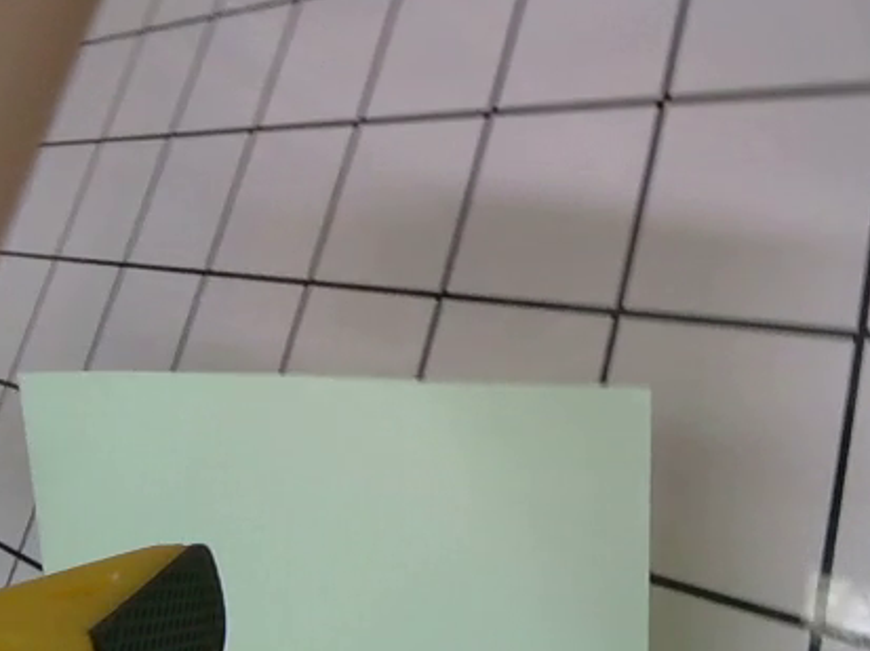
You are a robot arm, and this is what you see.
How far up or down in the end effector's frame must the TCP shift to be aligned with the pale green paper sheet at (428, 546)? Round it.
You'd move 10 cm down.

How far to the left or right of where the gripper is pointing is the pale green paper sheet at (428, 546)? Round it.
Around 3 cm left.

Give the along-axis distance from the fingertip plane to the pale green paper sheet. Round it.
Estimated 11 cm.

